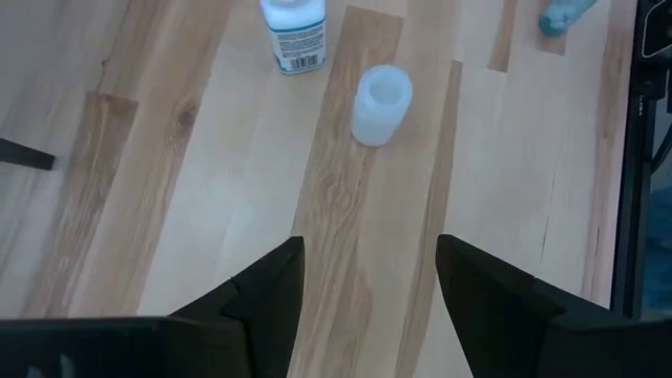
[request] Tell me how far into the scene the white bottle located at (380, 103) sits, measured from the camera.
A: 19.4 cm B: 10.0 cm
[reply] A: 19.4 cm
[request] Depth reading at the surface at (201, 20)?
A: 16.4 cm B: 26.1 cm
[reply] B: 26.1 cm
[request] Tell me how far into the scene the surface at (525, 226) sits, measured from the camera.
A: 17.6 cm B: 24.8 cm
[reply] B: 24.8 cm
